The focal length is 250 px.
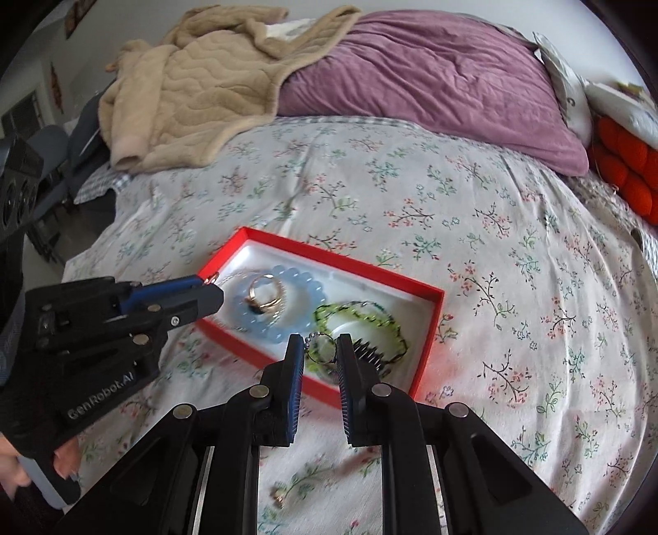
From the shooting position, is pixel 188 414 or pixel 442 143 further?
pixel 442 143

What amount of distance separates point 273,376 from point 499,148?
23.10 inches

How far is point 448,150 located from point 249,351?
398 mm

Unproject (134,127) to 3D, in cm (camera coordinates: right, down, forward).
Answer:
(-51.3, -41.3, 45.5)

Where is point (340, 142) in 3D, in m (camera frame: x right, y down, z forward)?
(0.029, -0.216, 0.360)

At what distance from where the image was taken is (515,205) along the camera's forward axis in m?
0.263

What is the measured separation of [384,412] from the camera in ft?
0.219

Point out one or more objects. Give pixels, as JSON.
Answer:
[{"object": "bead chain", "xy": [323, 349]}, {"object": "green beaded bracelet", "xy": [382, 320]}]

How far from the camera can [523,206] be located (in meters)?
0.260

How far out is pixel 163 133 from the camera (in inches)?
20.48

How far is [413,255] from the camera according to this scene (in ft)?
0.825

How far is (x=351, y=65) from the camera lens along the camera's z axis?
0.434 m

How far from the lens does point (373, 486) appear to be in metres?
0.125

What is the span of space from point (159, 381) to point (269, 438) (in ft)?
0.602

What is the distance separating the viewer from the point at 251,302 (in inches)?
7.26

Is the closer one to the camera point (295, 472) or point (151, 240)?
point (295, 472)

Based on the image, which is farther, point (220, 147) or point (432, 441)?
point (220, 147)

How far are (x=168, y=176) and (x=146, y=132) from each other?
0.263 meters
